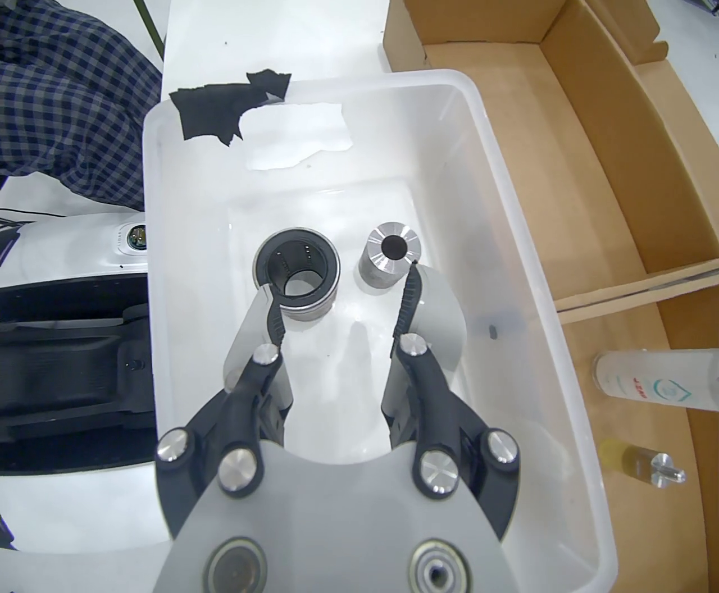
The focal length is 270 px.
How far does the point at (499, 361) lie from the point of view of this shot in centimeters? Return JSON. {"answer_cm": 16.8}
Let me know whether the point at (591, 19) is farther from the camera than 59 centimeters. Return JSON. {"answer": false}
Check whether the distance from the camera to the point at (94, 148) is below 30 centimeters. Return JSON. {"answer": false}
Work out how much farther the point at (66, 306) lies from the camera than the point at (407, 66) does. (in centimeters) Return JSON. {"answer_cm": 25.4}
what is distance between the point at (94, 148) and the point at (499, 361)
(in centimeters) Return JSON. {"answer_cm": 62.0}
